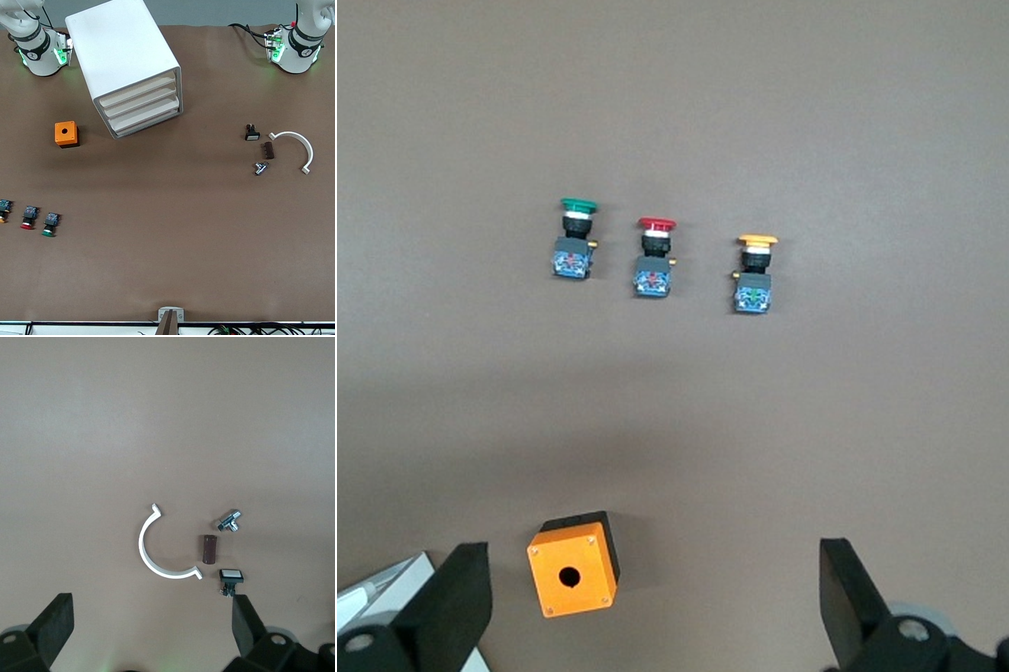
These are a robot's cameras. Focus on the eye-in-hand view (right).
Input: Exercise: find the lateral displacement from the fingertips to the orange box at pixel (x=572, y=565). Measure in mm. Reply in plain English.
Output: 104 mm to the left, more or less.
